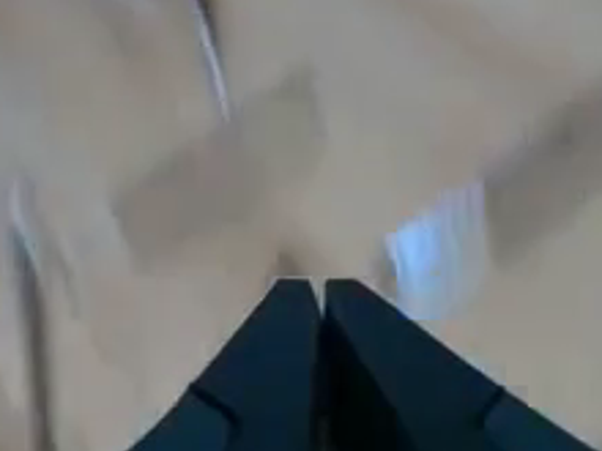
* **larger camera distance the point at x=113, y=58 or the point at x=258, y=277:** point at x=113, y=58
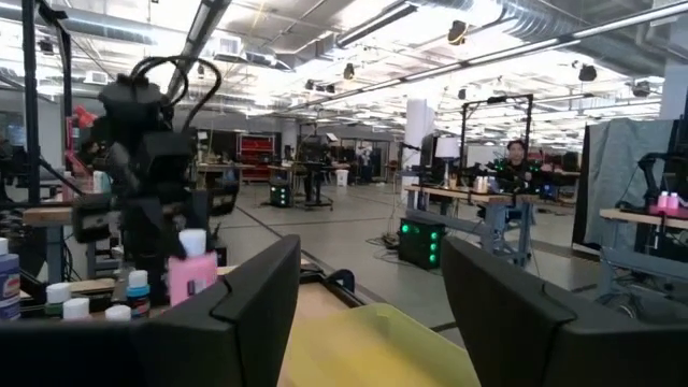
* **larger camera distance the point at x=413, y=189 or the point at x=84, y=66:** point at x=84, y=66
